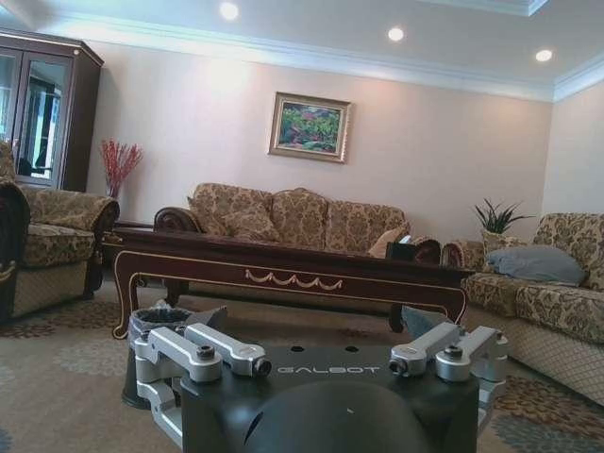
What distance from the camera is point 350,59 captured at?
3.857 metres

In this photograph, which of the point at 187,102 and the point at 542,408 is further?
the point at 187,102

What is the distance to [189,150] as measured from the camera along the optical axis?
3781 mm

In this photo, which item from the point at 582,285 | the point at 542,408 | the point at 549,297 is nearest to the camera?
the point at 542,408

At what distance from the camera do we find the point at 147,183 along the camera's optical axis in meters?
3.762

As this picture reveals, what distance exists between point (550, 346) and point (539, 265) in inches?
24.01

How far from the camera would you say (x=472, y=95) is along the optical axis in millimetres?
3922

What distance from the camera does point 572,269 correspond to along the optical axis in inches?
85.53

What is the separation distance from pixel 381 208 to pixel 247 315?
1.782m

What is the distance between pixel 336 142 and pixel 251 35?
138.0cm

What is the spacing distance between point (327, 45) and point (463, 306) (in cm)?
305.1

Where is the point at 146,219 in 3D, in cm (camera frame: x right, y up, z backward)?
(-148.8, 9.4, -363.9)

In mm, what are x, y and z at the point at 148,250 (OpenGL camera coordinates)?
(-687, -100, -1701)

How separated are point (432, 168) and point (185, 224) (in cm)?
257.8

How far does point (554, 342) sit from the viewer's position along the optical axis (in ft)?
5.639

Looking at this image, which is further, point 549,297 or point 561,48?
point 561,48

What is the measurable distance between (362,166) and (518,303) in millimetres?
2247

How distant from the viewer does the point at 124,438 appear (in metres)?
0.952

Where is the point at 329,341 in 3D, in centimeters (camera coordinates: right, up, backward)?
(18.1, -63.1, -207.4)

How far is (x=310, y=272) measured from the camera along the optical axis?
68.41 inches

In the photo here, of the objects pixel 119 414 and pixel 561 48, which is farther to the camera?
pixel 561 48

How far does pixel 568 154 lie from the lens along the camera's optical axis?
12.046ft

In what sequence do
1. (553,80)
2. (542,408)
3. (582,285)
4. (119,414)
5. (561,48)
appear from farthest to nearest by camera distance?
(553,80), (561,48), (582,285), (542,408), (119,414)
